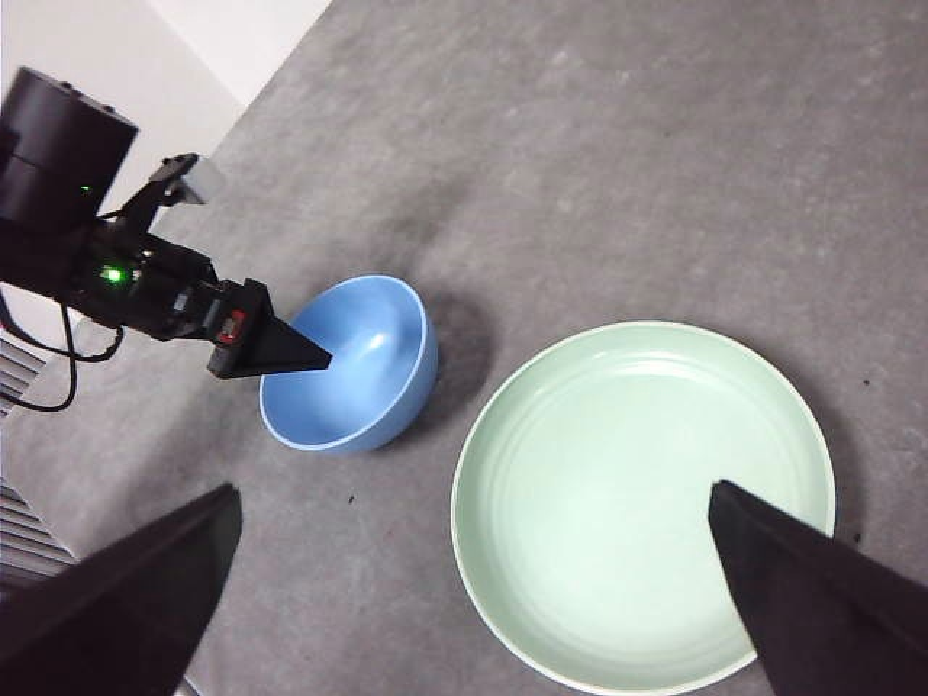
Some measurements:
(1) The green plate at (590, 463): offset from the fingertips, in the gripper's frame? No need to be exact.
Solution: 7 centimetres right / 13 centimetres down / 22 centimetres forward
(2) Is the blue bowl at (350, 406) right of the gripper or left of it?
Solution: left
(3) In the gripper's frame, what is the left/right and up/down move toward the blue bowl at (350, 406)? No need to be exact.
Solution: 9 centimetres left / 14 centimetres down
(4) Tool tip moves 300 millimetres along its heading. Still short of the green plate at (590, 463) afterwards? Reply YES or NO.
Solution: NO
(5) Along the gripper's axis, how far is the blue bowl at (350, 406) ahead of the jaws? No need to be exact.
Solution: 33 centimetres
